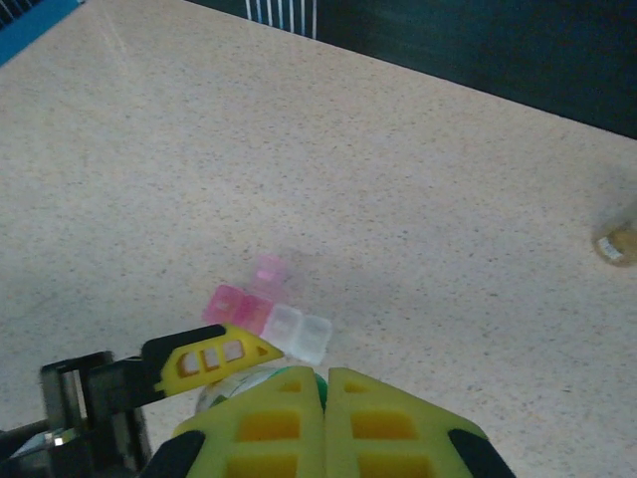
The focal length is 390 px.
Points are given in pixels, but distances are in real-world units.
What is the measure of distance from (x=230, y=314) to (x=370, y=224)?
0.577 ft

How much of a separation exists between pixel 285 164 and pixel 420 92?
0.218m

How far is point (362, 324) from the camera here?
1.225 ft

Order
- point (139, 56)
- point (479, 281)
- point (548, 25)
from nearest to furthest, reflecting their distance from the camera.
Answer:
1. point (479, 281)
2. point (548, 25)
3. point (139, 56)

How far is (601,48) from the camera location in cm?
42.7

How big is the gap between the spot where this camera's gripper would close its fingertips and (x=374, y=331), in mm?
286

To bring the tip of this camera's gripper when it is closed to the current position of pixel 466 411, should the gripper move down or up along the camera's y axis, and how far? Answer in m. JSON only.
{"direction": "down", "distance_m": 0.112}

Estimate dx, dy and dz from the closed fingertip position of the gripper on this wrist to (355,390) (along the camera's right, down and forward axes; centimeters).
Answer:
(0.6, -0.5, -1.4)

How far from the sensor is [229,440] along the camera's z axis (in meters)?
0.061

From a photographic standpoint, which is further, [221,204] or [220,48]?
[220,48]

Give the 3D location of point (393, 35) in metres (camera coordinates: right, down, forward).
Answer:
(0.099, -0.278, 0.518)

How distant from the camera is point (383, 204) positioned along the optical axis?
438mm

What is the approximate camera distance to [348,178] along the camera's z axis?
1.491 feet

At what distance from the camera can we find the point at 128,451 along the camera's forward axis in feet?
0.547

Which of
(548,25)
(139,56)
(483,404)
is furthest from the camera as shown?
(139,56)

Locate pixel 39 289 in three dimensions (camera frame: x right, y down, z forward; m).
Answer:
(-0.282, 0.046, 0.387)

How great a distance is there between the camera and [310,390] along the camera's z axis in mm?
77

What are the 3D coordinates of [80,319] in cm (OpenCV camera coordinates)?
(-23.2, 7.4, 37.3)

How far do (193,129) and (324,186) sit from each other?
0.613ft

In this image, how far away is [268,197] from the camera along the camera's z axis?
0.442 metres

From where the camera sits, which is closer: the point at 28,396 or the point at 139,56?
the point at 28,396

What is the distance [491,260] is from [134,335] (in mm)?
363

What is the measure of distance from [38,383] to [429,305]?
368 mm

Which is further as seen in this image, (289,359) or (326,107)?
(326,107)

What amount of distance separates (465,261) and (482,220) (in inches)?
2.24

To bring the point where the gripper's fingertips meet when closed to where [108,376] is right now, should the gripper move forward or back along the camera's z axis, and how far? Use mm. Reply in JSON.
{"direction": "forward", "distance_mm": 65}

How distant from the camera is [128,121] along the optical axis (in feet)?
1.623
